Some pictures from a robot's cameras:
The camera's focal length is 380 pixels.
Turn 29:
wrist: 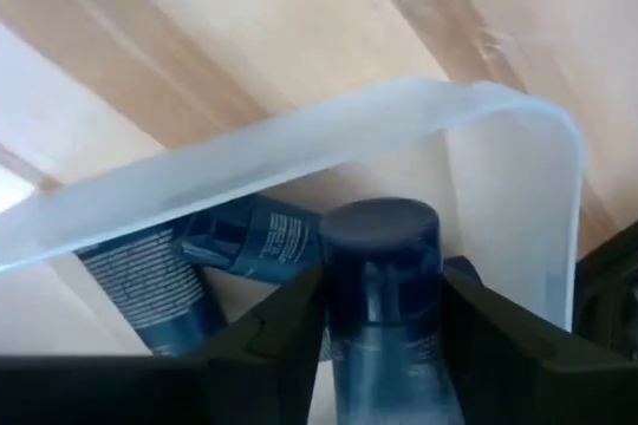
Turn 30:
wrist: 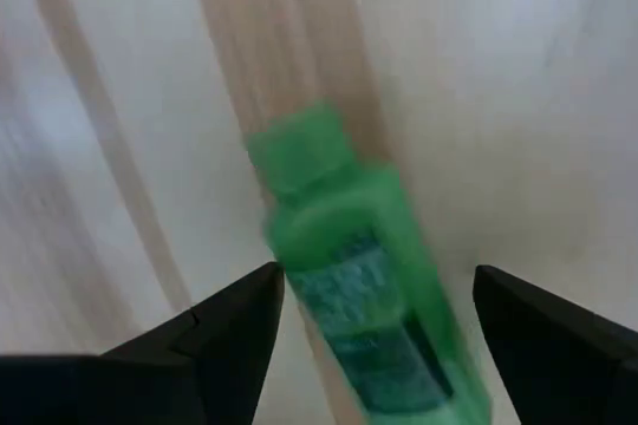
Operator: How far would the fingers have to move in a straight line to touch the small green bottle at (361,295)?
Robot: around 15 mm
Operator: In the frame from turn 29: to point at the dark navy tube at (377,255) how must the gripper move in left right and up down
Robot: left: 3 mm, up: 20 mm
